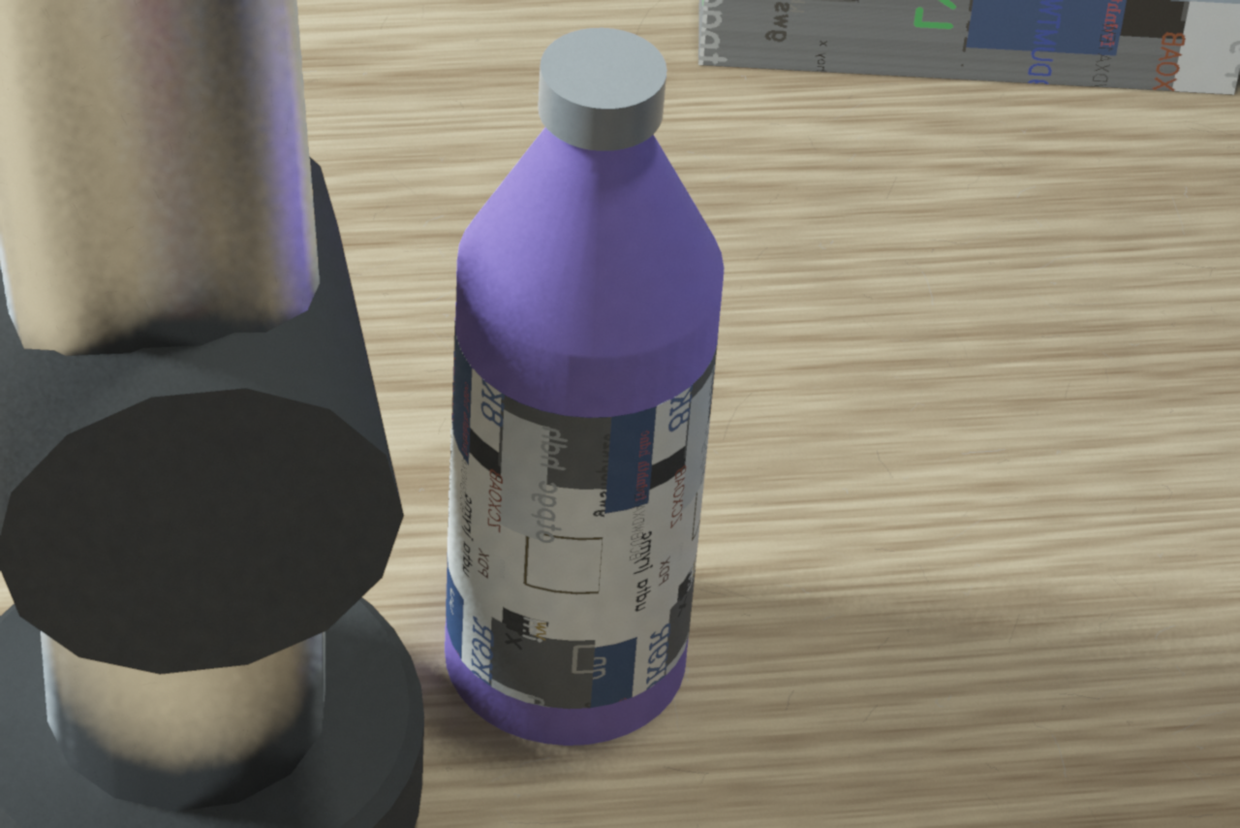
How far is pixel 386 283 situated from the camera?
114.7 cm

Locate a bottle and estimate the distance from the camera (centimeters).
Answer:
(580, 411), 93.3 centimeters

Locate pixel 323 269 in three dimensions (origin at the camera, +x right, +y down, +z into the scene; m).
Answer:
(-0.069, -0.034, 0.889)

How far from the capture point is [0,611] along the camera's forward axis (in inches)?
41.12

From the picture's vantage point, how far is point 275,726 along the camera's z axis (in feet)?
3.10

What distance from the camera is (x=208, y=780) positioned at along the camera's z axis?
947 mm

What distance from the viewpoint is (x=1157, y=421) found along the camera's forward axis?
44.19 inches

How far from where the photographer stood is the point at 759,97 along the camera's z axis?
1219mm

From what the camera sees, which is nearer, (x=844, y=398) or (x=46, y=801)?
(x=46, y=801)

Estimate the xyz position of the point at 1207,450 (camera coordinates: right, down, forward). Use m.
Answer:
(0.172, 0.011, 1.115)

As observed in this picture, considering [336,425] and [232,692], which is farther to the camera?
[232,692]

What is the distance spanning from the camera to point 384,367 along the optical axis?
3.678 feet

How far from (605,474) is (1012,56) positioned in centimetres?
32.9

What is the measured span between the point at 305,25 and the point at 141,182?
1.419ft

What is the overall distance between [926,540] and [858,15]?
0.684 feet

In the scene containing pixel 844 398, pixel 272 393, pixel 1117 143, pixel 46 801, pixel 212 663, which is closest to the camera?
pixel 272 393

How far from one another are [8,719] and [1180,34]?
0.46m

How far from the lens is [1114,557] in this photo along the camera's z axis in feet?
3.55
